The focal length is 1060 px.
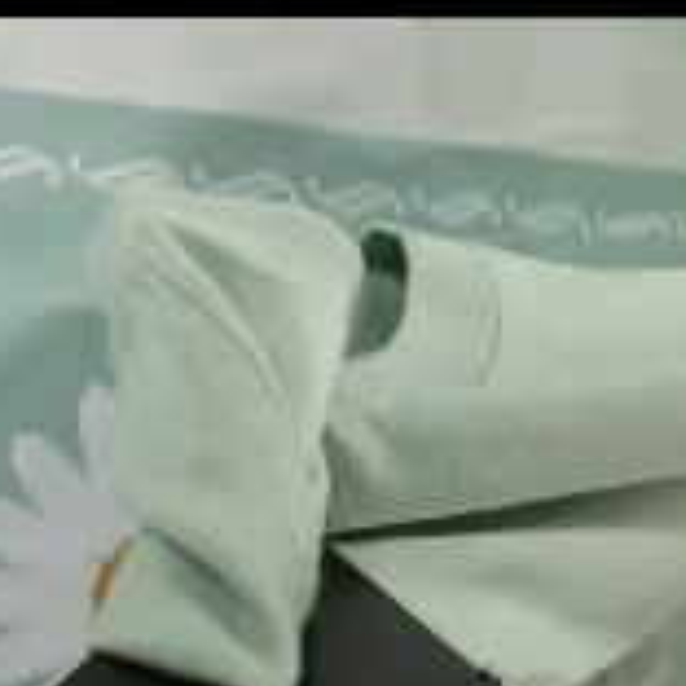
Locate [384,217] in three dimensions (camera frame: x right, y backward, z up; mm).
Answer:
(12, -317, 37)

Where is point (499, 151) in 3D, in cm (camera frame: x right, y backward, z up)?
(4.8, -33.4, 5.9)

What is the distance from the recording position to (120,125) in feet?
0.921

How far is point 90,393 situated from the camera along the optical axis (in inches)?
10.91

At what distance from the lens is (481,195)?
33.2 cm

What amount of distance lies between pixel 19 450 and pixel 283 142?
11.2 cm

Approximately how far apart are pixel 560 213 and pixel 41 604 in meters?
0.200

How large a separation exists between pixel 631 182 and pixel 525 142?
1.73 inches

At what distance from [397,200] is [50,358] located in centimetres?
11.3

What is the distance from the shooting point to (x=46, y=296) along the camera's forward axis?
272mm

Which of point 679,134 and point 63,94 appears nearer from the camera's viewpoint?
point 63,94

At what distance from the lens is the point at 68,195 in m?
0.275

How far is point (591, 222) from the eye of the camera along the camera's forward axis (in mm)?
352

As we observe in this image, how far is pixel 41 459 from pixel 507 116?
176mm

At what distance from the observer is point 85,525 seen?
27.7cm

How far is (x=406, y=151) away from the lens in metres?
0.320

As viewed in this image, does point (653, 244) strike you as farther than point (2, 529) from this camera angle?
Yes

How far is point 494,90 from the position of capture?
0.333 meters

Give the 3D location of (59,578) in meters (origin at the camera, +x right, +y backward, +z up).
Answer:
(-0.075, -0.274, -0.062)

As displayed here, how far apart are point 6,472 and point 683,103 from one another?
25.2 cm
